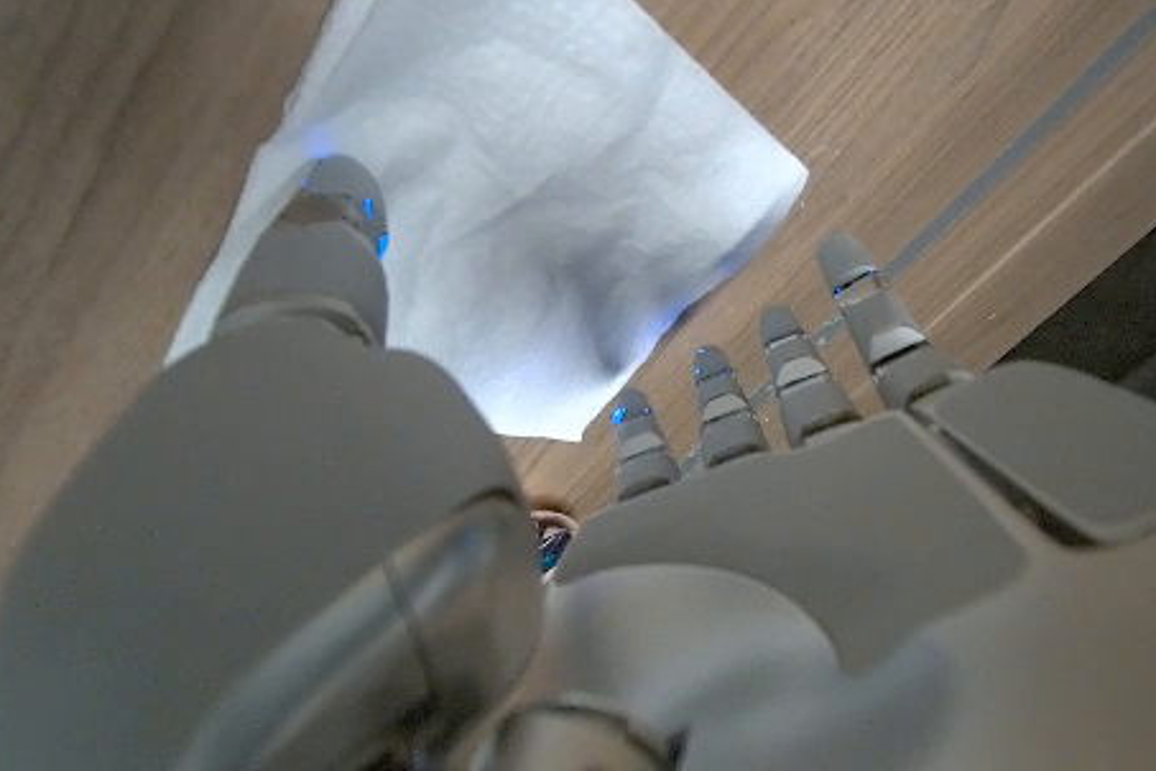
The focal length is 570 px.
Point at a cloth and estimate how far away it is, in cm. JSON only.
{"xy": [521, 159], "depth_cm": 15.0}
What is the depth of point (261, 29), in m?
0.110
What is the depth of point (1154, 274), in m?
0.432
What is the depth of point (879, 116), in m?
0.209
